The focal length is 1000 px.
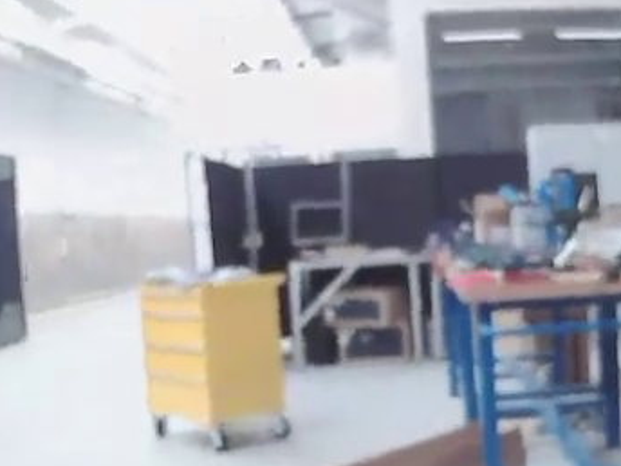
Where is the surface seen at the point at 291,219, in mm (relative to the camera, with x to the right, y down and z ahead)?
(-156, -111, 8210)

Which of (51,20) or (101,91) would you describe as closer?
(51,20)

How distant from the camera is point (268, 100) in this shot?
445.05 inches

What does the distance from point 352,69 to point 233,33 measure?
156.0cm

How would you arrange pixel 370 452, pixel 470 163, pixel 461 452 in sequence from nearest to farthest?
1. pixel 461 452
2. pixel 370 452
3. pixel 470 163

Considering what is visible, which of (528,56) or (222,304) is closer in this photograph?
(222,304)

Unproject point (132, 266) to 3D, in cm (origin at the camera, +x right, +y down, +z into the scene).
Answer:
(-205.1, 38.1, 1133.8)

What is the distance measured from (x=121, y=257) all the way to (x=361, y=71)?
3.43m

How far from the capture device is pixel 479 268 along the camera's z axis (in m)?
3.58

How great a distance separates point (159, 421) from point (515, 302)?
2.76m

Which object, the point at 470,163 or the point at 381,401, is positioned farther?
the point at 470,163

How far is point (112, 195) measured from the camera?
37.262ft

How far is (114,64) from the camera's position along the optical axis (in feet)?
37.10

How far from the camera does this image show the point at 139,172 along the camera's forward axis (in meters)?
11.72

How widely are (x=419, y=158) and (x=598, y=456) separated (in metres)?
4.38

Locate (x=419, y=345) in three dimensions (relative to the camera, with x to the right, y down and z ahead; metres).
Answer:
(0.830, 0.860, 7.562)

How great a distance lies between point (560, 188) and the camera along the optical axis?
4610 mm

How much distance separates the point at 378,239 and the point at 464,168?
909mm

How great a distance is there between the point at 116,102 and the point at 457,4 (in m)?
5.06

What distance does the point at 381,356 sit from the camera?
761.0cm

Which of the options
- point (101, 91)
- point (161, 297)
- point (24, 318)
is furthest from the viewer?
point (101, 91)

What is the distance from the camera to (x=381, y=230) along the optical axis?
8.09m

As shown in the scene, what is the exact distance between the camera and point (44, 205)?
10.13 metres
